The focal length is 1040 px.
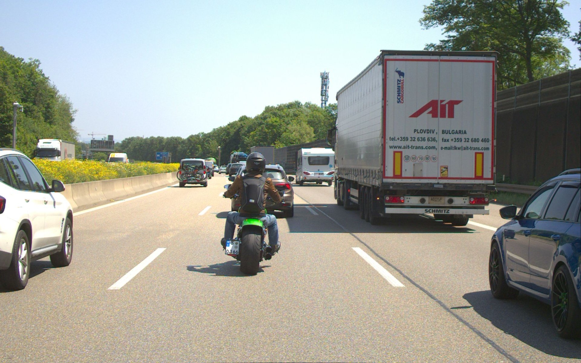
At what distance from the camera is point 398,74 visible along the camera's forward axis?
22434 mm

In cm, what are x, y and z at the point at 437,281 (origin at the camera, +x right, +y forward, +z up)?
(194, 1356, -135)

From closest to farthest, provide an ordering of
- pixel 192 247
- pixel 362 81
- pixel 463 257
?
1. pixel 463 257
2. pixel 192 247
3. pixel 362 81

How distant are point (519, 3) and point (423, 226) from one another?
180ft

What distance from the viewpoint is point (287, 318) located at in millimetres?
10287

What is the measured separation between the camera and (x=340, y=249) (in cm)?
1846

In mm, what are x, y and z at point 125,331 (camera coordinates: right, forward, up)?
(-1480, 9403, -1381)

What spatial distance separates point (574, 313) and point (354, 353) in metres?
1.97

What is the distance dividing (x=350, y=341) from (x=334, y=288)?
3.87 metres

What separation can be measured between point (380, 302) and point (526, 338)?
2.53m

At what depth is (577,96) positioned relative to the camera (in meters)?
38.8

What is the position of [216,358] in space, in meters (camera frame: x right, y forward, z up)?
(-0.57, 8.11, -1.41)

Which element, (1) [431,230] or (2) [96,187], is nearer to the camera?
(1) [431,230]

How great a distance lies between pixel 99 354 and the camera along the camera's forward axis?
27.1 feet

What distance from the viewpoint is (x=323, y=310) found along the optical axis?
10.8 meters

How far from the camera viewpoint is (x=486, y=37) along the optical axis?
71.9 metres

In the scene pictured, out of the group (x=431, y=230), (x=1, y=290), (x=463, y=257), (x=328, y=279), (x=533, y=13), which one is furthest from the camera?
(x=533, y=13)

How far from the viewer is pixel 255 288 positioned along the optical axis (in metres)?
12.7

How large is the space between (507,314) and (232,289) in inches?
140

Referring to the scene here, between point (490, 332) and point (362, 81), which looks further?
point (362, 81)

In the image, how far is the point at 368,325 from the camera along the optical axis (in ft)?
32.5

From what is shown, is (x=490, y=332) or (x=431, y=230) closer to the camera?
(x=490, y=332)

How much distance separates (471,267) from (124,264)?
5.18 metres
